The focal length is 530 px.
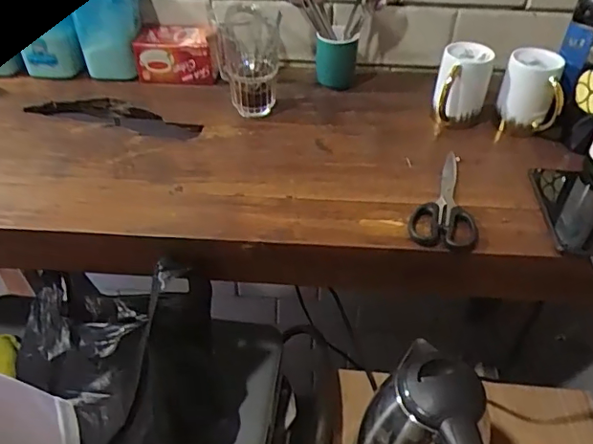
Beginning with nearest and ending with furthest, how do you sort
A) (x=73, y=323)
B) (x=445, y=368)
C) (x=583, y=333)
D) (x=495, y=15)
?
(x=445, y=368)
(x=73, y=323)
(x=495, y=15)
(x=583, y=333)

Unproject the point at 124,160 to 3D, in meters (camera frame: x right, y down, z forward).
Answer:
(-0.221, -0.079, 0.687)

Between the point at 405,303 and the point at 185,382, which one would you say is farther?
the point at 405,303

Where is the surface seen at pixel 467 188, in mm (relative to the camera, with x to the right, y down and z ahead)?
(208, -40, 650)

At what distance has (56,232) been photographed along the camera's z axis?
58.6 centimetres

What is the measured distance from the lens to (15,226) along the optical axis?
1.906ft

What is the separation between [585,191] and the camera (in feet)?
2.301

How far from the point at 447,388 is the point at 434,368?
22mm

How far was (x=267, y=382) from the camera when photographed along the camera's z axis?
0.781 m

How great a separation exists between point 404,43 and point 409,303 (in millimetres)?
648

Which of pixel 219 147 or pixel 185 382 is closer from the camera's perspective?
pixel 185 382

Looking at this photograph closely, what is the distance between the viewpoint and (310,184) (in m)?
0.660

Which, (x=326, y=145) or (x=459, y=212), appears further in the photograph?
(x=326, y=145)

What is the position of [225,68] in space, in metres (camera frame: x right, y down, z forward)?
(-0.112, -0.242, 0.841)

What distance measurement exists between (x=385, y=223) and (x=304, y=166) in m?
0.136

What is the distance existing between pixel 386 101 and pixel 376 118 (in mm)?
53

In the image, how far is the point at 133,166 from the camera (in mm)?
676

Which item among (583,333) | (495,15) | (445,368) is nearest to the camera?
(445,368)

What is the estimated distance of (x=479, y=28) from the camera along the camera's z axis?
2.726 ft

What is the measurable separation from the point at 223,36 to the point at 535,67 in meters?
0.433

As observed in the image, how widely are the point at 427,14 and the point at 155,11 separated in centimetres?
41.3

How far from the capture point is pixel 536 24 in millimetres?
836

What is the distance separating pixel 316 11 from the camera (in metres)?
0.778
